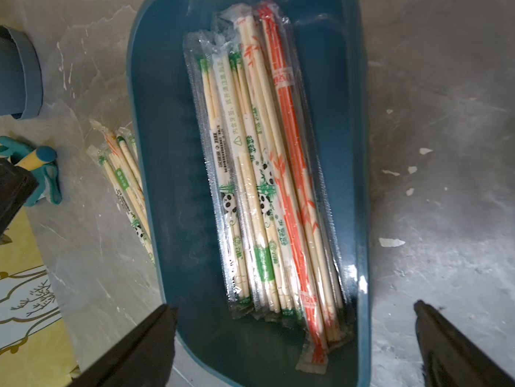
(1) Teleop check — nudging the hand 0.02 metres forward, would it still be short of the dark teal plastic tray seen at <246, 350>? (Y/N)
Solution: Y
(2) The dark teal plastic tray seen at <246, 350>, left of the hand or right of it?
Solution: left
